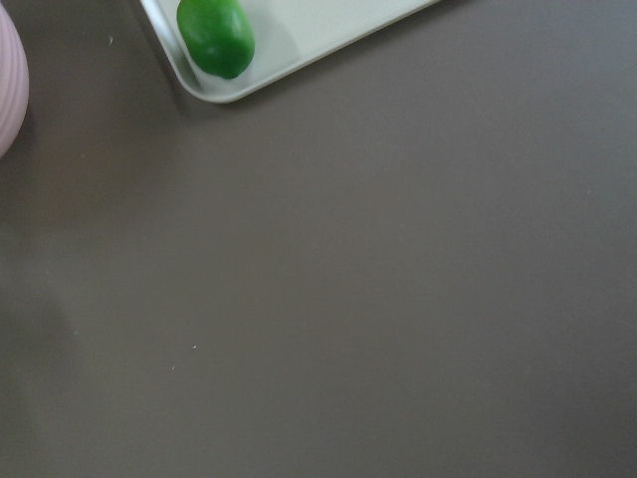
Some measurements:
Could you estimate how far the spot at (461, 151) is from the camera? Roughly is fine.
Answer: about 0.34 meters
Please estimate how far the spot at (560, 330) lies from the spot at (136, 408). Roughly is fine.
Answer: about 0.31 meters
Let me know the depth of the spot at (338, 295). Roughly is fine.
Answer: about 0.34 meters
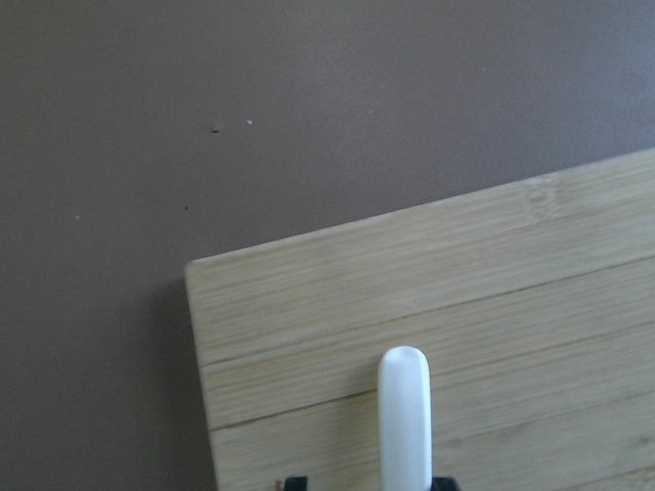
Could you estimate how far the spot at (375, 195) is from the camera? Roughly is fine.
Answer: about 0.21 meters
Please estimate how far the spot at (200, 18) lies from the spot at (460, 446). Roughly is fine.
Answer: about 0.22 meters
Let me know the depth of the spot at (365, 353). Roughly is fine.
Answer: about 0.17 meters
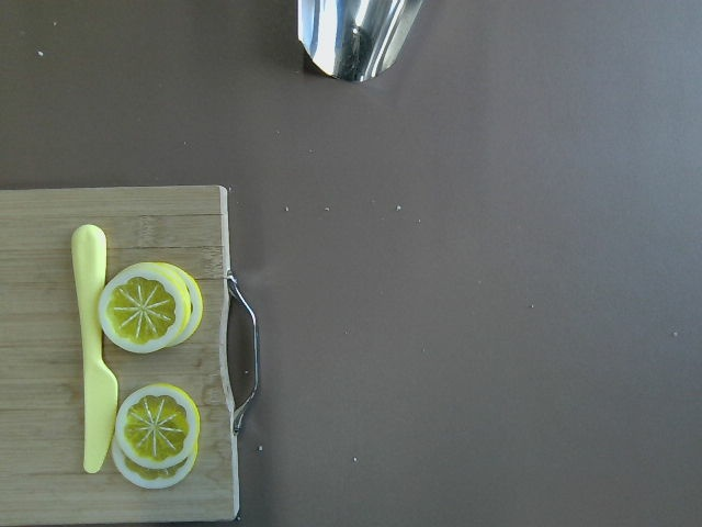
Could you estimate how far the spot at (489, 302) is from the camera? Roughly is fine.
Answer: about 0.37 meters
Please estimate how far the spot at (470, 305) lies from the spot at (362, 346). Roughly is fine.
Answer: about 0.08 meters
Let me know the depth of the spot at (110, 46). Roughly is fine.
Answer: about 0.36 meters
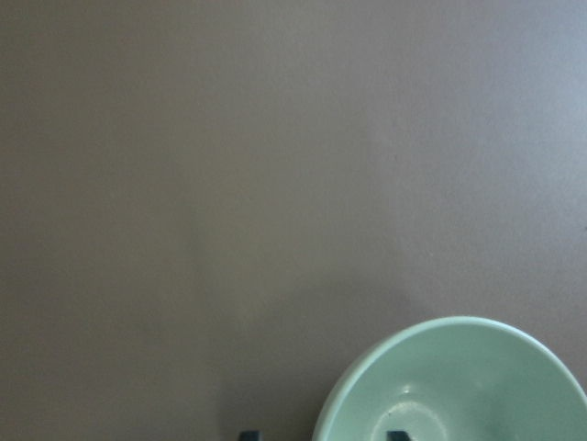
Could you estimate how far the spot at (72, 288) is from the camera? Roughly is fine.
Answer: about 0.22 meters
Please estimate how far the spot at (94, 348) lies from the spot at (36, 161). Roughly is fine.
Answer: about 0.10 meters
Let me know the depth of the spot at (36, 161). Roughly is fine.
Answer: about 0.22 meters
